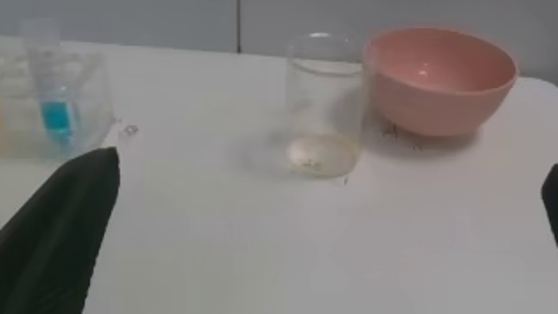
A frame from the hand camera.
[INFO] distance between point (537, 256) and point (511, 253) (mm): 20
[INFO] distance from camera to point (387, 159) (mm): 540
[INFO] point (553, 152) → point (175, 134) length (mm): 370
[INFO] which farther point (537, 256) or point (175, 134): point (175, 134)
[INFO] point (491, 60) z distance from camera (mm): 582
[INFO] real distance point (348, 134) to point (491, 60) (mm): 192
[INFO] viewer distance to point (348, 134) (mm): 496
